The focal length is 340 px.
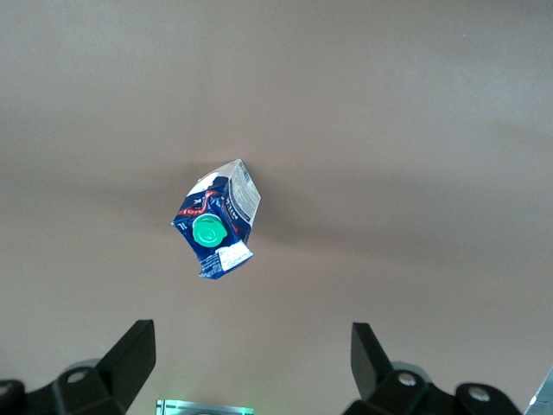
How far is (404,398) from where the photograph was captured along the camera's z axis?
9.6cm

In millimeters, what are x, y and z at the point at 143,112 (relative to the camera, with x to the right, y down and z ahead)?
(-193, -137, 473)

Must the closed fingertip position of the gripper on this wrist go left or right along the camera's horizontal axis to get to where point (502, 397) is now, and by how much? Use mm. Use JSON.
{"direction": "right", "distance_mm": 75}

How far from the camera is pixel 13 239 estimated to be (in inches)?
21.00

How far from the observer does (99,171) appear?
19.68 inches

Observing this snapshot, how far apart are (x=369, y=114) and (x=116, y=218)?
16.49 inches

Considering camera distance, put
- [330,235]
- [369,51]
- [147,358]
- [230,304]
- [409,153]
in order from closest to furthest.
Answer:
[147,358]
[369,51]
[409,153]
[330,235]
[230,304]

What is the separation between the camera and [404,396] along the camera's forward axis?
97 mm

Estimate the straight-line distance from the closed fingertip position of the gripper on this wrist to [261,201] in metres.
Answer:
0.367

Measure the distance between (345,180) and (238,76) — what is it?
8.55 inches

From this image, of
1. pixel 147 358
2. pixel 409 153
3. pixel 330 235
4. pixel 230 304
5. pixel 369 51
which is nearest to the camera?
pixel 147 358

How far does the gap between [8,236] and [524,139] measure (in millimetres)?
820

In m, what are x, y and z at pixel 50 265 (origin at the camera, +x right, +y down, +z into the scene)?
(-0.380, 0.095, 0.551)

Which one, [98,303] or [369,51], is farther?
[98,303]

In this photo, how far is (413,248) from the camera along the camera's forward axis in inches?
22.02

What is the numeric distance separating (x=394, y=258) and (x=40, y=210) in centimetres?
57.7

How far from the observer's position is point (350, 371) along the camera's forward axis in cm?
64.5

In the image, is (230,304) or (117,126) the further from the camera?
(230,304)

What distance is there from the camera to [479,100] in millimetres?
481

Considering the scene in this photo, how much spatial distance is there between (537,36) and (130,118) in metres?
0.575

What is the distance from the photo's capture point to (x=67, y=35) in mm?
438

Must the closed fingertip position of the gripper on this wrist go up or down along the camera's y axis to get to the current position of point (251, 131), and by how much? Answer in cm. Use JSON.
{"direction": "up", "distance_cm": 17.2}

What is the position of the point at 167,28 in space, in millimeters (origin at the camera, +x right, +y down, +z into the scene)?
(-148, -238, 439)

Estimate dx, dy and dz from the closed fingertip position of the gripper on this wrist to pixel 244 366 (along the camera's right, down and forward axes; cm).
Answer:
(-5.3, 24.0, 47.1)

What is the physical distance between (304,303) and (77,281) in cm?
39.1

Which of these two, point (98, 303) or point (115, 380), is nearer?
point (115, 380)

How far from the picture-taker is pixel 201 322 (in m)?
0.598
